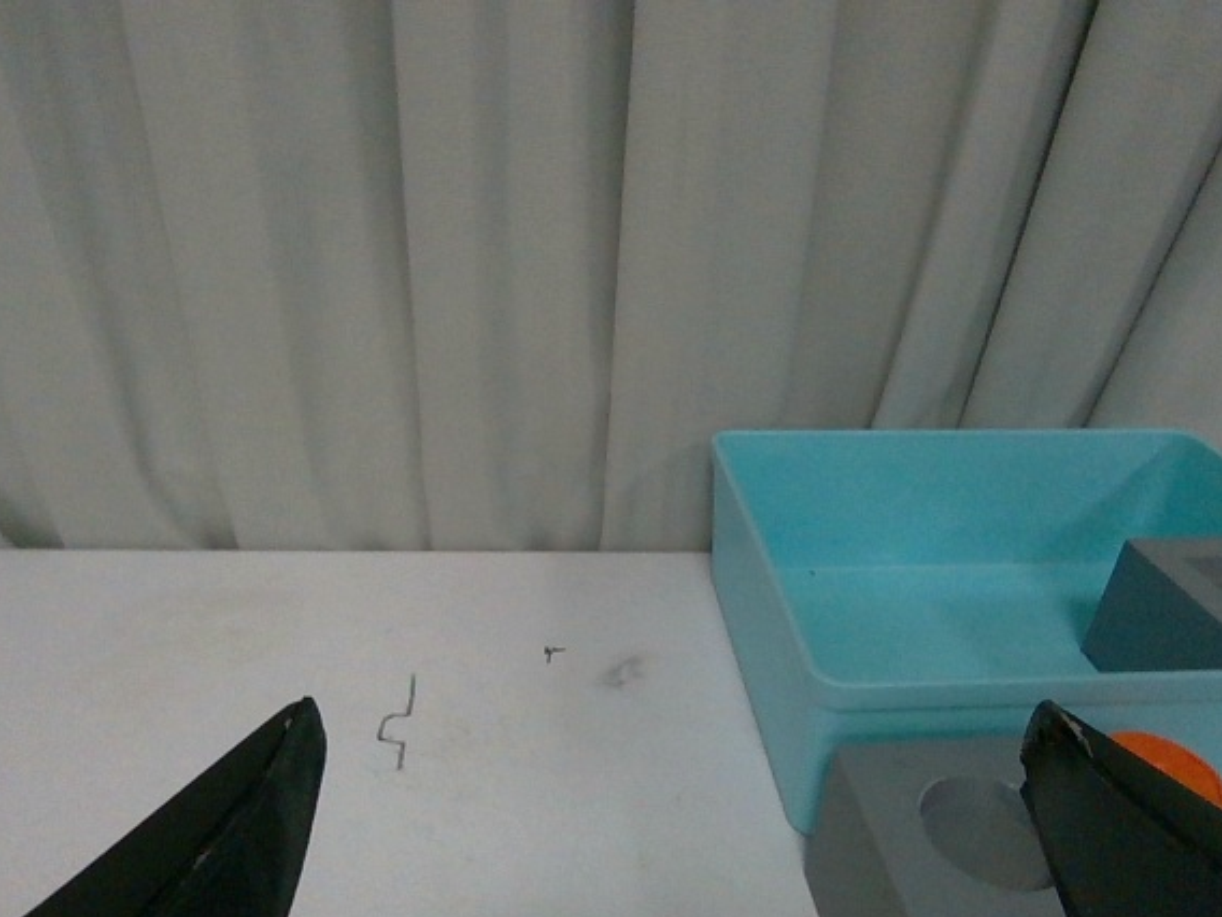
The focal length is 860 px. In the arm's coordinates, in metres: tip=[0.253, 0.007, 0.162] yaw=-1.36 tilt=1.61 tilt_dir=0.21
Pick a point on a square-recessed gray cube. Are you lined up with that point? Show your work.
Square-recessed gray cube: at (1184, 603)
Where the gripper would land, going straight down: below the image
Error right in the image ≈ 0.303 m
Error up in the image ≈ 0.282 m
Image right, in the arm's axes = (cos(yaw), sin(yaw)) = (cos(-1.36), sin(-1.36)) = (0.209, -0.978)
Image up, in the arm's axes = (-sin(yaw), cos(yaw)) = (0.978, 0.209)
Move = error right × image right + error up × image up = 0.303 × (0.209, -0.978) + 0.282 × (0.978, 0.209) = (0.339, -0.237) m
Target = tip + move = (0.253, 0.007) + (0.339, -0.237) = (0.592, -0.230) m
Length of the move = √(0.339² + (-0.237)²) = 0.414 m
Lined up (within 0.02 m)? 0.414 ≥ 0.02, so no
